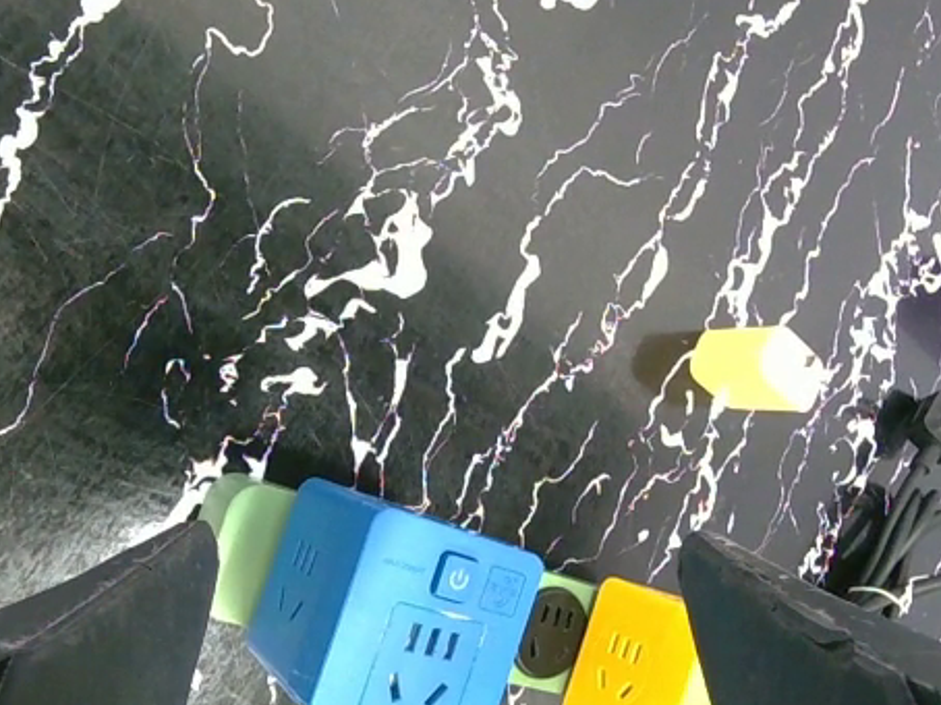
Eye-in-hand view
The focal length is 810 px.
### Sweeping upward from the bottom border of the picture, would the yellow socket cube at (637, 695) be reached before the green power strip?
yes

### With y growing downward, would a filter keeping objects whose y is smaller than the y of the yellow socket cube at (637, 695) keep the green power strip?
yes

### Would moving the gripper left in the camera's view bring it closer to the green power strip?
yes

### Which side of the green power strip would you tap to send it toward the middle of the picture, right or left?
left

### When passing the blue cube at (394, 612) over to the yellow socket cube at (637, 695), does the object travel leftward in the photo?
no

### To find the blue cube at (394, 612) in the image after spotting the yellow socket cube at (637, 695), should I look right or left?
left

